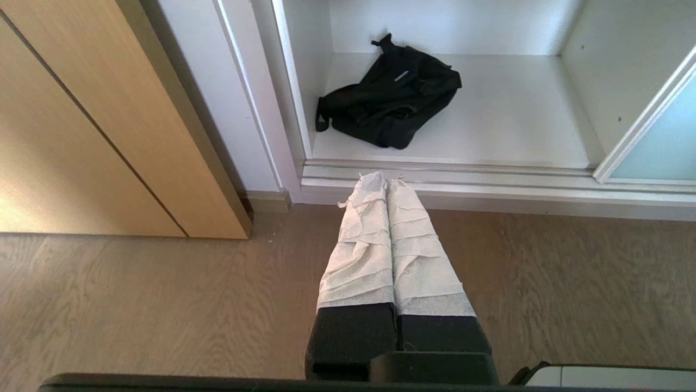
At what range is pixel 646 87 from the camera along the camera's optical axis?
735 mm

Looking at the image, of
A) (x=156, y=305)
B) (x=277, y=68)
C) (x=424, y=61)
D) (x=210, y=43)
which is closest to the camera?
(x=210, y=43)

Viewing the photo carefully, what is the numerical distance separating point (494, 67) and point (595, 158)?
1.416 ft

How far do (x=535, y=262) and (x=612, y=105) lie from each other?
0.445 m

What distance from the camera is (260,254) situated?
864 mm

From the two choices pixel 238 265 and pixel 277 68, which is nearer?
pixel 277 68

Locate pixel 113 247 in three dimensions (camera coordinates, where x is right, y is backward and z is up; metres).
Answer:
(-0.611, -0.903, -0.118)

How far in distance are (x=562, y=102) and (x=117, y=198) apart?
119.9 centimetres

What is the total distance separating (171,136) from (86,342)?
21.36 inches

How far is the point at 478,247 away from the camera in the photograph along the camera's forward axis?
85.6 cm

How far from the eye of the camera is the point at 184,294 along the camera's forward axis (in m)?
0.816

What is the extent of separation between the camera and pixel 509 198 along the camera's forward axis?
869mm

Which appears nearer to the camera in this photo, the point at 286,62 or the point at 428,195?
the point at 286,62

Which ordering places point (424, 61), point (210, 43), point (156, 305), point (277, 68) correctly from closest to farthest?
point (210, 43) → point (277, 68) → point (156, 305) → point (424, 61)

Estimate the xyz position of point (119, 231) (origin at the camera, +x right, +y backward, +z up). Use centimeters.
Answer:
(-58.0, -87.9, -7.5)

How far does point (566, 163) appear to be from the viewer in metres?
0.901

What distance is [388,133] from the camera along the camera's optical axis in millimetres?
893

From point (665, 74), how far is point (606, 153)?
0.254m

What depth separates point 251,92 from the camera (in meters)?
0.652

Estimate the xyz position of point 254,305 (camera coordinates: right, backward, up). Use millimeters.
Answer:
(-215, -791, -234)

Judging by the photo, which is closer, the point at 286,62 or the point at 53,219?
the point at 286,62

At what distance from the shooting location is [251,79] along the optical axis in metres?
0.631

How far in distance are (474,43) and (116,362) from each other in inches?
52.09
